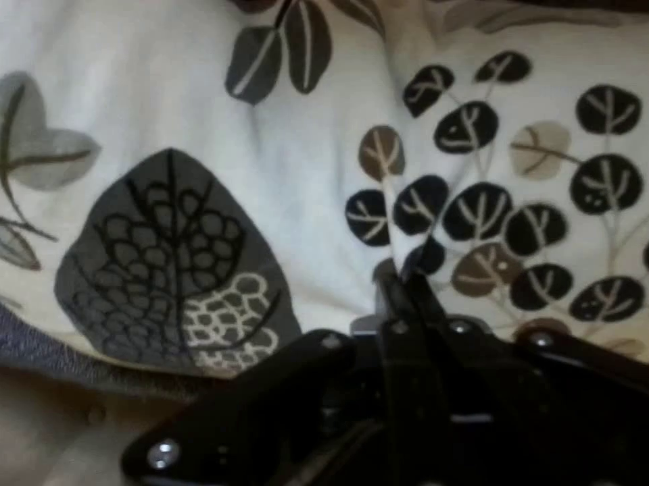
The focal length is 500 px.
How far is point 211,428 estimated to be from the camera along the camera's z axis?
0.298ft

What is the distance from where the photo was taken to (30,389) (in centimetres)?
60.7

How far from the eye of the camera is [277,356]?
114 millimetres

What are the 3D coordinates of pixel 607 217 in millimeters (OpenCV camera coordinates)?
(93, -9, 165)

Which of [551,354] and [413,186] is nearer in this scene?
[551,354]

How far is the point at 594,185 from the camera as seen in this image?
162 mm

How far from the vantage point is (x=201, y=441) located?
88 millimetres

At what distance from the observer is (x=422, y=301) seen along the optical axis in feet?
0.479

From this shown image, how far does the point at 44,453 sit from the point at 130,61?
0.577m

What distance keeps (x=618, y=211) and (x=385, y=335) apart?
0.097 m

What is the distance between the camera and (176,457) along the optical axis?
84mm

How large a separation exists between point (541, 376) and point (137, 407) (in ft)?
1.948

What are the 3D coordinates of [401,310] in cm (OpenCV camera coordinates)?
(2.1, 1.9, 13.9)

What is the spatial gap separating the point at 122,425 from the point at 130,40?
0.541 meters

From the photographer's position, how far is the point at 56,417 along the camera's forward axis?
0.594 metres

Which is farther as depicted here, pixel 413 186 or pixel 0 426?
pixel 0 426

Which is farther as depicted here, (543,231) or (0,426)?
(0,426)
